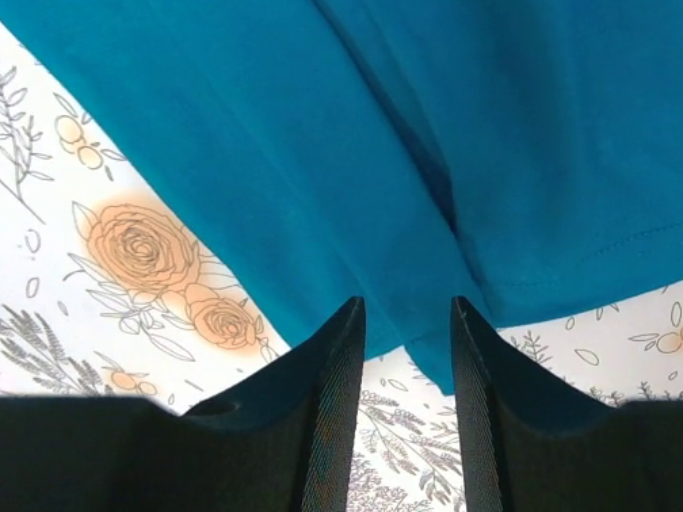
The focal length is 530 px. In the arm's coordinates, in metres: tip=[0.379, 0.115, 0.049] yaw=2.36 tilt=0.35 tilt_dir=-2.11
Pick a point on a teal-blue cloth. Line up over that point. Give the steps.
Teal-blue cloth: at (538, 113)
Spot straight below the gripper: (414, 252)
Gap right in the picture ≈ 0.034 m
Gap up in the picture ≈ 0.047 m
Picture right, in the arm's axes = (cos(yaw), sin(yaw)) = (cos(2.36), sin(2.36)) = (-0.710, 0.704)
Picture up, in the arm's axes = (-sin(yaw), cos(yaw)) = (-0.704, -0.710)
Move = gap right × picture right + gap up × picture up = 0.034 × (-0.710, 0.704) + 0.047 × (-0.704, -0.710) = (-0.057, -0.009) m
Target = tip + move = (0.379, 0.115) + (-0.057, -0.009) = (0.322, 0.106) m
Length of the move = √((-0.057)² + (-0.009)²) = 0.058 m
Already lined up (within 0.02 m)? 0.058 ≥ 0.02, so no
